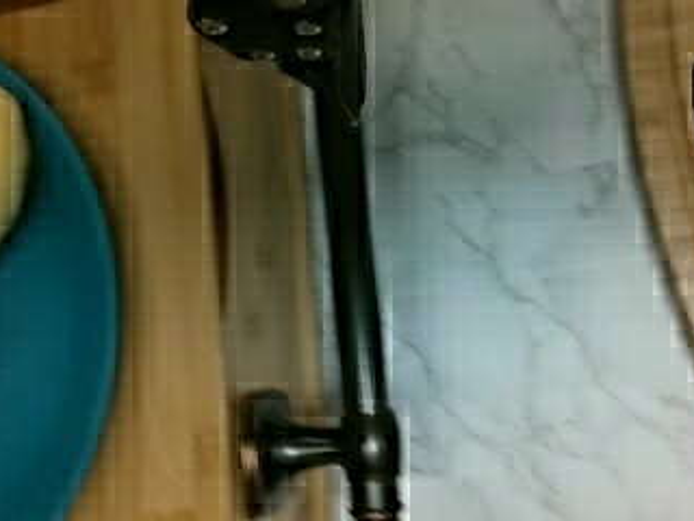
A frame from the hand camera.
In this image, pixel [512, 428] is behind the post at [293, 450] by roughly 6.8 cm.
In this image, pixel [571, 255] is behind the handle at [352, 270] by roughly 6.1 cm.
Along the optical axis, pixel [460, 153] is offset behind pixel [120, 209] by 9.7 cm.
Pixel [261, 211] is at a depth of 33.0 cm.
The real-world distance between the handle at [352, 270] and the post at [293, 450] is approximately 8.1 cm.
